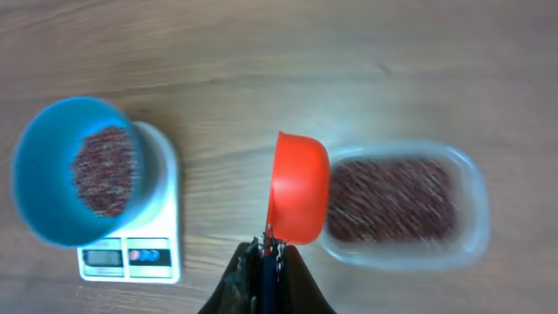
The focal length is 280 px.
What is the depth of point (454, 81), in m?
0.336
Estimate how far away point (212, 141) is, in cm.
39.2
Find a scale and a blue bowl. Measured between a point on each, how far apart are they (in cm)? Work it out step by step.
Scale: pixel (134, 256), depth ~ 38.1 cm
Blue bowl: pixel (61, 221), depth ~ 33.9 cm
Gap across the image ~ 8.9 cm
Depth gap = 38.1 - 33.9 = 4.2 cm
Total distance = sqrt(gap across the image**2 + depth gap**2) = sqrt(8.9**2 + 4.2**2) = 9.8 cm
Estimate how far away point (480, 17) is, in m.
0.337
